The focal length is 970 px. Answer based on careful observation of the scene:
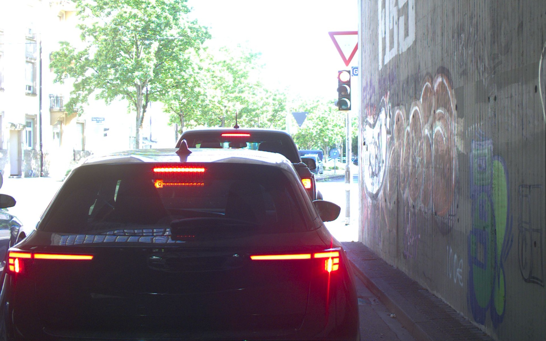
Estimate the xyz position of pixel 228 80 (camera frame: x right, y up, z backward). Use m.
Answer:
(-3.00, 6.01, -67.92)

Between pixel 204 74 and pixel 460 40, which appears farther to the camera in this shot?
pixel 204 74

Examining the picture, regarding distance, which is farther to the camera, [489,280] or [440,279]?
[440,279]

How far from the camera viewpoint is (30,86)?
5808cm

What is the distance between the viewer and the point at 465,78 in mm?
8623

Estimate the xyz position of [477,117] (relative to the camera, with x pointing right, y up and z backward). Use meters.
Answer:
(1.72, 0.41, -8.11)

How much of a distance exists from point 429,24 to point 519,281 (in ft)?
13.4

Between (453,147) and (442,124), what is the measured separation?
55 centimetres

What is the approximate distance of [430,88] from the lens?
10262 mm

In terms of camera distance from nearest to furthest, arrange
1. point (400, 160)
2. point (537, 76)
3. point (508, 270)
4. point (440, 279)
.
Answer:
point (537, 76)
point (508, 270)
point (440, 279)
point (400, 160)

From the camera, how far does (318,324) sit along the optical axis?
14.6ft

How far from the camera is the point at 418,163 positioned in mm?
11072

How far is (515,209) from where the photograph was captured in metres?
7.01

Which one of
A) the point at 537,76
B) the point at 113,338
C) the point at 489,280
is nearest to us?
the point at 113,338

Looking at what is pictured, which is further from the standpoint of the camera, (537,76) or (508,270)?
(508,270)

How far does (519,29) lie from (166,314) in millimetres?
3752

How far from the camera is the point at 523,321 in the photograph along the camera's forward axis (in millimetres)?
6748

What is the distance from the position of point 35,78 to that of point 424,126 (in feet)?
167

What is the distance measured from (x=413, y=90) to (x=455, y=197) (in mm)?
2585

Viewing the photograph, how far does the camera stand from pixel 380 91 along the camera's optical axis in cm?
1432

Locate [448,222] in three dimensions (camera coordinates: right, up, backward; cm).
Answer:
(173, -54, -952)

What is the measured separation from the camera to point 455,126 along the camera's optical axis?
905 centimetres

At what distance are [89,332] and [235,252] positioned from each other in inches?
28.9
